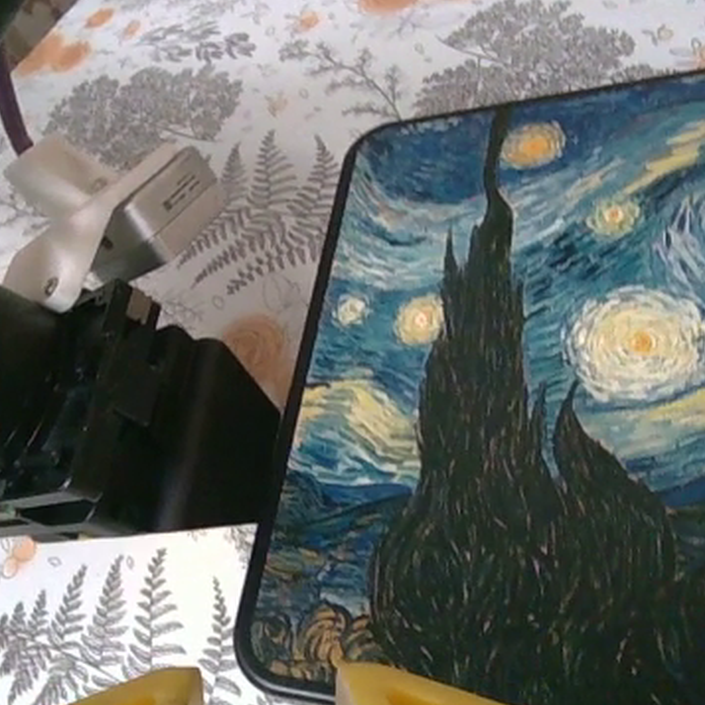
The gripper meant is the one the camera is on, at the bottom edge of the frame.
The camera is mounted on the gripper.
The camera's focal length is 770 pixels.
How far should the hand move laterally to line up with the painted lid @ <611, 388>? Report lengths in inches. 3.1 inches to the right or so.
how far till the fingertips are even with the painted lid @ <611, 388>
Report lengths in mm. 89 millimetres forward.
